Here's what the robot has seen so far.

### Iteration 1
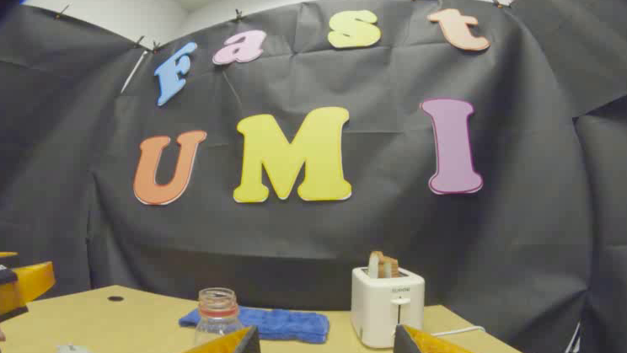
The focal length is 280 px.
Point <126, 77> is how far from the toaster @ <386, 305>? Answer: The actual distance between the toaster @ <386, 305> and point <126, 77> is close to 1.843 meters.

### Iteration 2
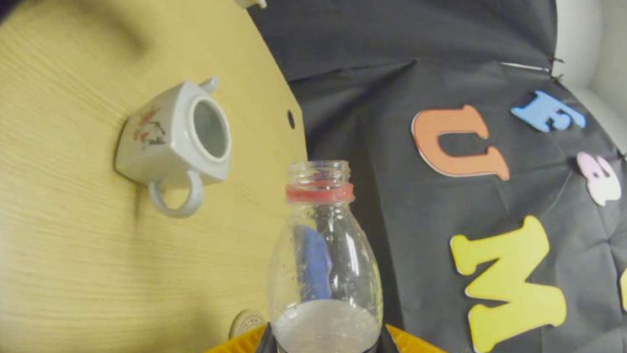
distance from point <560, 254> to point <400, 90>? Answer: The vector from point <560, 254> to point <400, 90> has a length of 0.876 meters.
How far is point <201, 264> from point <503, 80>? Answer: distance from point <201, 264> to point <503, 80> is roughly 1.459 meters
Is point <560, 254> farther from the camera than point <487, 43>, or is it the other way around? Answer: When point <560, 254> and point <487, 43> are compared by camera distance, the farther is point <487, 43>.
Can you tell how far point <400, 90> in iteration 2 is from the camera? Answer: The depth of point <400, 90> in iteration 2 is 0.979 meters.
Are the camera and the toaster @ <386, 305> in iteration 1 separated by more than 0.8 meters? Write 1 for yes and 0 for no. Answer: 0

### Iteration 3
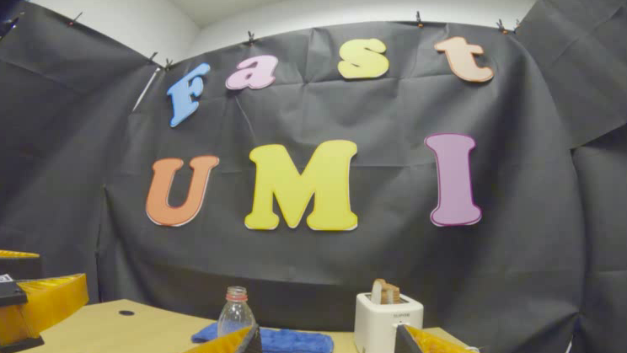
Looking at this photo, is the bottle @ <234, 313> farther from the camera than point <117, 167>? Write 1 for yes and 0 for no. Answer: 0
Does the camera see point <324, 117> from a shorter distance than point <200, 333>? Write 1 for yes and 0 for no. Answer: 0
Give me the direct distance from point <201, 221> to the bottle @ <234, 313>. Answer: The distance separating point <201, 221> and the bottle @ <234, 313> is roughly 0.624 meters.
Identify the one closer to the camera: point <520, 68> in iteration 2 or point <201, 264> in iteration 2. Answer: Checking point <520, 68> in iteration 2 against point <201, 264> in iteration 2, the one with less depth is point <201, 264> in iteration 2.
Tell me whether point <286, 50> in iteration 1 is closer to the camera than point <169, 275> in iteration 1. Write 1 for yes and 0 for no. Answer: 0
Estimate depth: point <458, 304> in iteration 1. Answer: The distance from the camera to point <458, 304> in iteration 1 is 0.604 meters.
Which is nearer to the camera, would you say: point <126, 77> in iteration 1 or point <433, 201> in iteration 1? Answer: Looking at point <126, 77> in iteration 1 and point <433, 201> in iteration 1, the camera sits closer to point <433, 201> in iteration 1.
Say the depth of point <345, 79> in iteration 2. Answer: Along the camera's viewing axis, point <345, 79> in iteration 2 is 1.097 meters out.
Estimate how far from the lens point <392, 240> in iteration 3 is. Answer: The z-distance from the camera to point <392, 240> in iteration 3 is 0.723 meters.
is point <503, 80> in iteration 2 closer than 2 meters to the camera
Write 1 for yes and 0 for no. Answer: 1
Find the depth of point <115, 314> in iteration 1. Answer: The depth of point <115, 314> in iteration 1 is 0.511 meters.
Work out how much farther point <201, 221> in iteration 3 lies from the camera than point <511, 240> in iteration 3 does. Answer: Depth-wise, point <201, 221> in iteration 3 exceeds point <511, 240> in iteration 3 by 0.290 meters.
